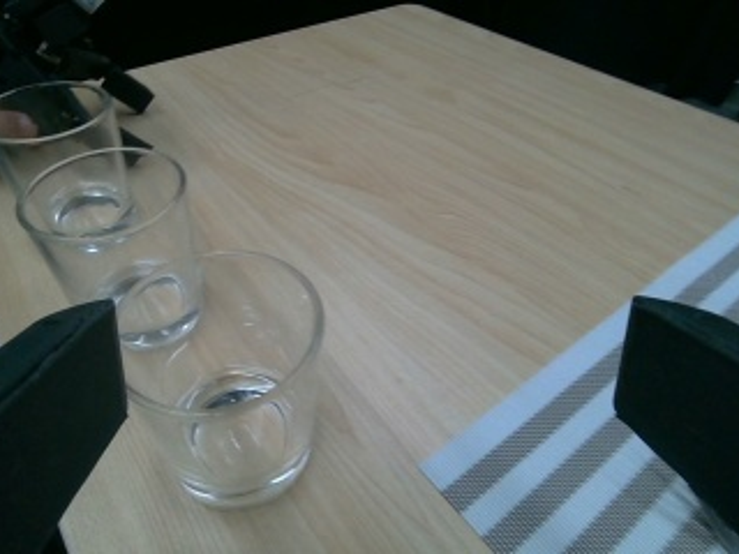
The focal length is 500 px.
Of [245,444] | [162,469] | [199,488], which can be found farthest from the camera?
[162,469]

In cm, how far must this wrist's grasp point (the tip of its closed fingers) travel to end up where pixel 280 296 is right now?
10.3

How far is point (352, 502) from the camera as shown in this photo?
0.212 meters

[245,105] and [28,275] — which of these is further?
[245,105]

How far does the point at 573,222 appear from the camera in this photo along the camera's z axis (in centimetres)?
36.2

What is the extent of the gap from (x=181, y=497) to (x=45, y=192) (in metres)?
0.165

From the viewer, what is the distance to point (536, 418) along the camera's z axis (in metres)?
0.248

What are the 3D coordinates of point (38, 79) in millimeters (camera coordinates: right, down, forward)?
(-224, -134, 319)

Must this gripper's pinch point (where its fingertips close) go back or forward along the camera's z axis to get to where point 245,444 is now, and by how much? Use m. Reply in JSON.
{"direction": "forward", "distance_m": 0.051}

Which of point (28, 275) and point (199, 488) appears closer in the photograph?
point (199, 488)

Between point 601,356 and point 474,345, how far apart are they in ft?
0.220

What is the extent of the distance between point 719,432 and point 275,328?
18.6 cm

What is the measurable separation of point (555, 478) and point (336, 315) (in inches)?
5.28

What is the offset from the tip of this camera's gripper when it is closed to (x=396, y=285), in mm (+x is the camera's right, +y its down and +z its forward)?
(17, -2, 194)

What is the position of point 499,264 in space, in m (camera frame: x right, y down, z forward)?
(0.081, -0.008, 0.325)

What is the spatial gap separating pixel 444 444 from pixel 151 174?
0.195 meters

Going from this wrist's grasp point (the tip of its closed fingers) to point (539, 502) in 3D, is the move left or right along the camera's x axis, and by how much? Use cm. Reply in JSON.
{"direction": "right", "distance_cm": 7.3}

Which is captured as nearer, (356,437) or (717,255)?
(356,437)

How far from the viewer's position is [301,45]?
22.75 inches

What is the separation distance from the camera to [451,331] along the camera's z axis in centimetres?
28.3

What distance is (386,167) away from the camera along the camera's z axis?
1.312 ft

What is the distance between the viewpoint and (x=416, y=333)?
0.280 m

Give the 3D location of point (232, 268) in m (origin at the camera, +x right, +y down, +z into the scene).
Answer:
(-0.058, -0.003, 0.209)

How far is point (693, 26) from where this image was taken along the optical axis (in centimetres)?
186.2

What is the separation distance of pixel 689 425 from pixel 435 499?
0.156 m

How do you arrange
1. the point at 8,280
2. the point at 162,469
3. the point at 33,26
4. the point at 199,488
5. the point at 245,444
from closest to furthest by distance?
the point at 245,444 → the point at 199,488 → the point at 162,469 → the point at 8,280 → the point at 33,26

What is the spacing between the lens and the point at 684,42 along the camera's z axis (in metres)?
1.896
